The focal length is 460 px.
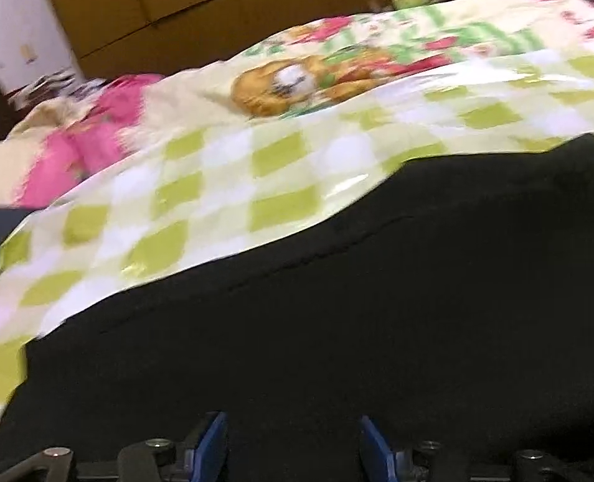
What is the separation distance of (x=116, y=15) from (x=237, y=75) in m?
1.69

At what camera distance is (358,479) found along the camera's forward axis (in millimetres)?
128

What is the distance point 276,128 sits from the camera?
1.655ft

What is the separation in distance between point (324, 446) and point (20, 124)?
1.24 meters

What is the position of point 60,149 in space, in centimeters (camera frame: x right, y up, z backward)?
(-44.3, 18.6, -77.6)

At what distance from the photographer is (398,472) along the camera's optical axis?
0.293ft

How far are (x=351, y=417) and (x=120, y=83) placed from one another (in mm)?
1312

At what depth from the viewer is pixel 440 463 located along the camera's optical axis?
0.09m

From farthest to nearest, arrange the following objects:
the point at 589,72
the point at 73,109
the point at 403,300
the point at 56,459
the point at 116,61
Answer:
1. the point at 116,61
2. the point at 73,109
3. the point at 589,72
4. the point at 403,300
5. the point at 56,459

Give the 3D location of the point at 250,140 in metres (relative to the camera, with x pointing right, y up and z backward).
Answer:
(-0.051, 0.114, -0.507)

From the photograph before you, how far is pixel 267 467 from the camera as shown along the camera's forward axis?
13.7 centimetres

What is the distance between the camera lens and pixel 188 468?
0.295ft

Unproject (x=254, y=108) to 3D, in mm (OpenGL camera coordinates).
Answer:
(-68, 220, -735)

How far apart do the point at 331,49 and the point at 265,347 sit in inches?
35.18

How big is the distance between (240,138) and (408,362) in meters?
0.41

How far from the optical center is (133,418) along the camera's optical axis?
16.5 centimetres

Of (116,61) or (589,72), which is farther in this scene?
(116,61)

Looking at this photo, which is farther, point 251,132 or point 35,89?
point 35,89

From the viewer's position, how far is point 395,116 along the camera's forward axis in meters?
0.52

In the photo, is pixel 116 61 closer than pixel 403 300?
No

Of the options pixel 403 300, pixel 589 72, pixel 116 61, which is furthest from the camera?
pixel 116 61

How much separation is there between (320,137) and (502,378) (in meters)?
0.34

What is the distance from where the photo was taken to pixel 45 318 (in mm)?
322
